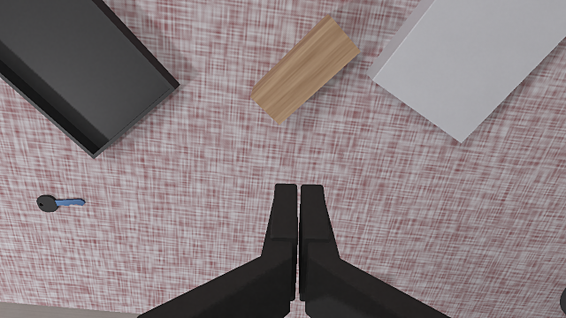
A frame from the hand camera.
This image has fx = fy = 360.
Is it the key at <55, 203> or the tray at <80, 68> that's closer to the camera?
the tray

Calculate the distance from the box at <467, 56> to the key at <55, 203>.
roughly 16.0 inches

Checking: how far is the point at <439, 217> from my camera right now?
roughly 15.0 inches

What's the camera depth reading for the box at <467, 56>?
roughly 11.0 inches

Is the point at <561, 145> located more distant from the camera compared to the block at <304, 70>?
yes

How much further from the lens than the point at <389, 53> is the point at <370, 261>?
roughly 4.9 inches

